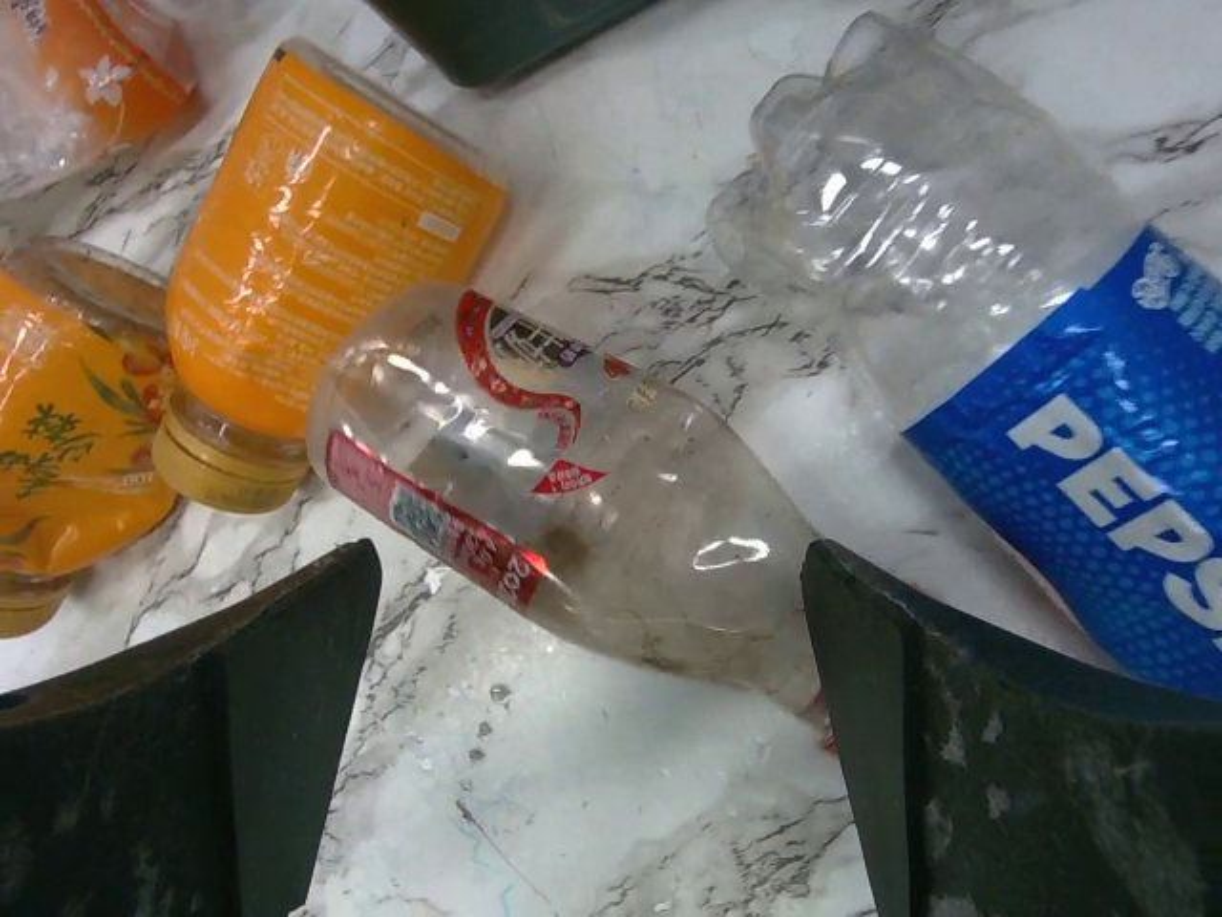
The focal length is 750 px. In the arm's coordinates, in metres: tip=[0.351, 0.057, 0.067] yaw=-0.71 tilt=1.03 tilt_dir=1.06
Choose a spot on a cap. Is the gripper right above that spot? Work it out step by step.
Cap: pixel (218, 478)
Spot straight below the gripper: (587, 562)
Error right in the image: about -0.111 m
Error up in the image: about 0.023 m
Image right, in the arm's axes = (cos(yaw), sin(yaw)) = (cos(-0.71), sin(-0.71)) = (0.758, -0.652)
Image up, in the arm's axes = (-sin(yaw), cos(yaw)) = (0.652, 0.758)
Move = error right * image right + error up * image up = -0.111 * (0.758, -0.652) + 0.023 * (0.652, 0.758) = (-0.069, 0.090) m
New position = tip + move = (0.351, 0.057) + (-0.069, 0.090) = (0.282, 0.147) m
Length of the move = sqrt((-0.069)^2 + 0.090^2) = 0.113 m
Lined up (within 0.02 m)? 0.113 >= 0.02, so no
